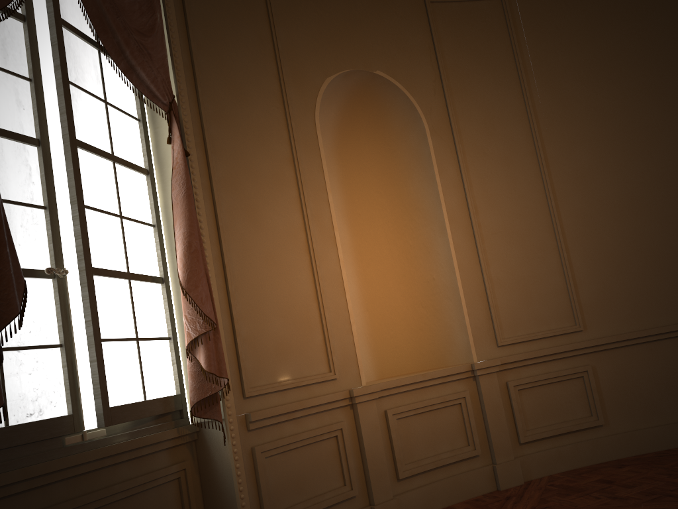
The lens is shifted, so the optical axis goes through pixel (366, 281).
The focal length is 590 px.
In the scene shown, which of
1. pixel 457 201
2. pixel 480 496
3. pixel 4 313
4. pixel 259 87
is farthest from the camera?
pixel 457 201

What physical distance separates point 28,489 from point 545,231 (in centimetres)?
373

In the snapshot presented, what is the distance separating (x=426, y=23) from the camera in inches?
183

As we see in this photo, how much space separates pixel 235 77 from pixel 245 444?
220 cm

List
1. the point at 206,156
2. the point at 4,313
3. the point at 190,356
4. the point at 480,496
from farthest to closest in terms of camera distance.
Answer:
the point at 480,496 > the point at 206,156 > the point at 190,356 > the point at 4,313

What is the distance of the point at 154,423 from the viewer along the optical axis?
295 centimetres

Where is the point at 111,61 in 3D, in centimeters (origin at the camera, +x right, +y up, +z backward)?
(-129, 112, -298)

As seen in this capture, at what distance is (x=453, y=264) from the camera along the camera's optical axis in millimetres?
4346

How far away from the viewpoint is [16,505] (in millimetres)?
2259

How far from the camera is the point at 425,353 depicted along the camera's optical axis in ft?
14.8

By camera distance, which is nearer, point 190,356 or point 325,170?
point 190,356

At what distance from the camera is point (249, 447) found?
313 centimetres

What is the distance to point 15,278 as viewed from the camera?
2041 millimetres

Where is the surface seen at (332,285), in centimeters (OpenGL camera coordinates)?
(-22, -2, -382)

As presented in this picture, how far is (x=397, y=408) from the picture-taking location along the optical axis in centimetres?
387

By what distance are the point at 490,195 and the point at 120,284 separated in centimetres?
281

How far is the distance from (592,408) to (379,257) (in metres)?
1.96

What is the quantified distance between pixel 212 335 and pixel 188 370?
0.22 m

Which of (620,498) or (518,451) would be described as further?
(518,451)

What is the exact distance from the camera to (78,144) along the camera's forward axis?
9.10 feet

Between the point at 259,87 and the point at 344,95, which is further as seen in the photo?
the point at 344,95

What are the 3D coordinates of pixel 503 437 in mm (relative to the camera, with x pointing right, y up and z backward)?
(973, -1100, -4158)

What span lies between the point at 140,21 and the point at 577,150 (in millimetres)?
3284
